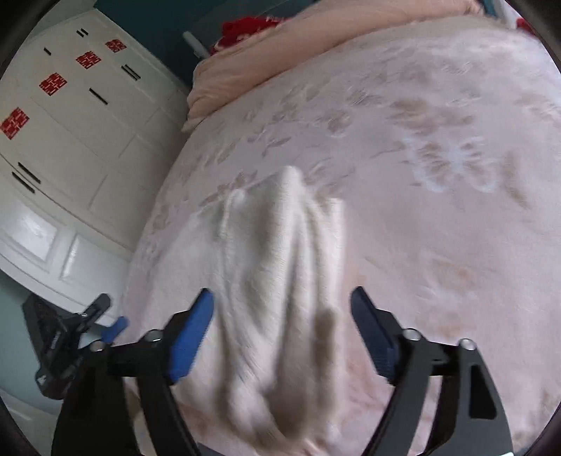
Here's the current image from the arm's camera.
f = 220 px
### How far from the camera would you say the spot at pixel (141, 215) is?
1079 mm

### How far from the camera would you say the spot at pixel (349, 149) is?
251 mm

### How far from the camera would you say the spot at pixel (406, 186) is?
173 mm

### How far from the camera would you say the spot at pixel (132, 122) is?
1047 mm

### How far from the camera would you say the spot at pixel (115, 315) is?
830 mm

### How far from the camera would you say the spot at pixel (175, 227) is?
417 mm

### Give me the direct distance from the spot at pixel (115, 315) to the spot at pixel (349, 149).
1229 mm

